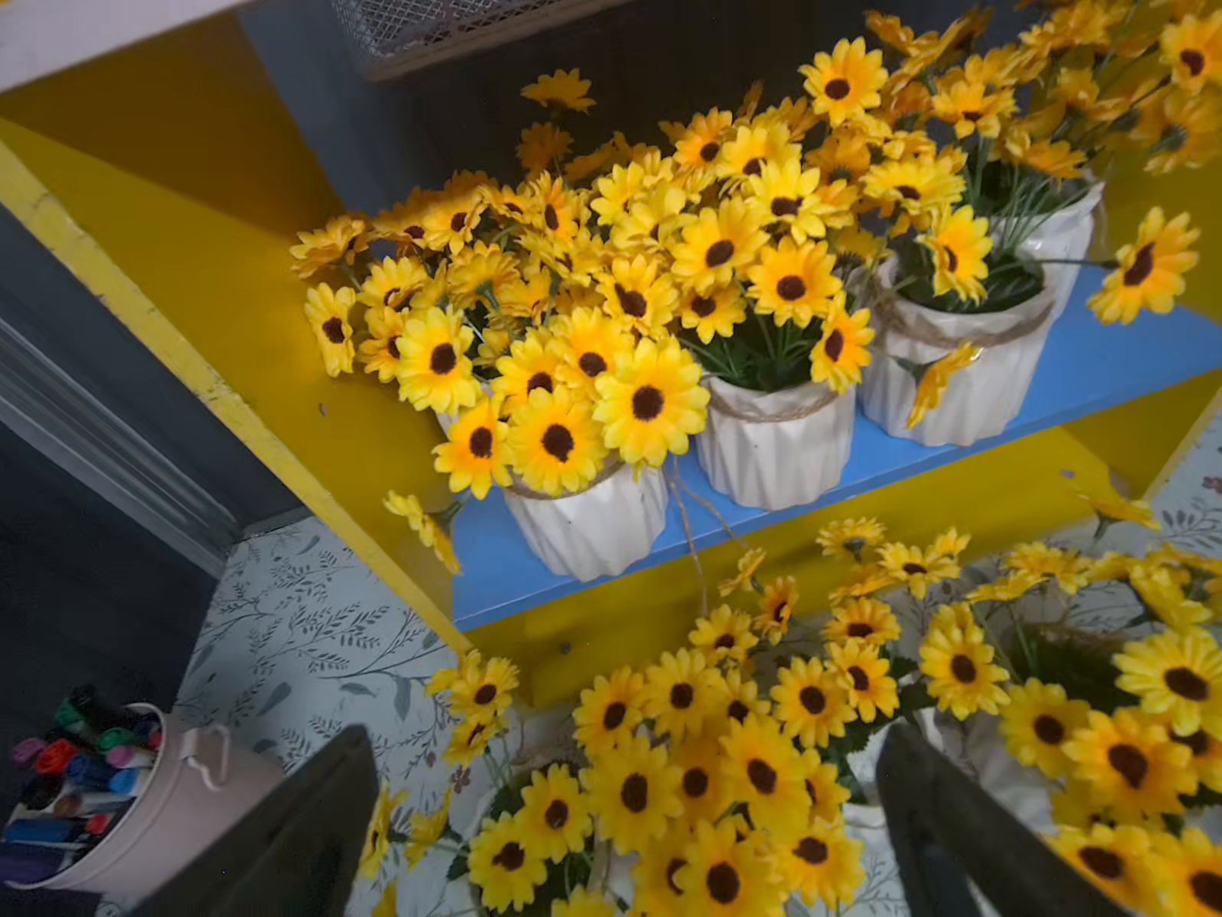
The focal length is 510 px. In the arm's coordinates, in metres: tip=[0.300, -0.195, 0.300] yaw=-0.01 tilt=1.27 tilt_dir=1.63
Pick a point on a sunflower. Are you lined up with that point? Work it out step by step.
Sunflower: at (632, 781)
Going straight down, the gripper lands at: (699, 874)
Offset right in the image ≈ -0.021 m
Offset up in the image ≈ 0.027 m
Image right, in the arm's axes = (cos(yaw), sin(yaw)) = (cos(-0.01), sin(-0.01)) = (1.000, -0.010)
Image up, in the arm's axes = (-sin(yaw), cos(yaw)) = (0.010, 1.000)
Move = offset right * image right + offset up * image up = -0.021 * (1.000, -0.010) + 0.027 * (0.010, 1.000) = (-0.021, 0.027) m
Target = tip + move = (0.300, -0.195) + (-0.021, 0.027) = (0.279, -0.168) m
Distance to move = sqrt((-0.021)^2 + 0.027^2) = 0.034 m
Lined up (within 0.02 m)? 0.034 >= 0.02, so no
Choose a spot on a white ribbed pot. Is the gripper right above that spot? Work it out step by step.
White ribbed pot: at (922, 332)
Going straight down, the gripper lands at: (699, 874)
Offset right in the image ≈ 0.139 m
Offset up in the image ≈ 0.192 m
Image right, in the arm's axes = (cos(yaw), sin(yaw)) = (cos(-0.01), sin(-0.01)) = (1.000, -0.010)
Image up, in the arm's axes = (-sin(yaw), cos(yaw)) = (0.010, 1.000)
Move = offset right * image right + offset up * image up = 0.139 * (1.000, -0.010) + 0.192 * (0.010, 1.000) = (0.141, 0.191) m
Target = tip + move = (0.300, -0.195) + (0.141, 0.191) = (0.441, -0.004) m
Distance to move = sqrt(0.141^2 + 0.191^2) = 0.237 m
Lined up (within 0.02 m)? 0.237 >= 0.02, so no
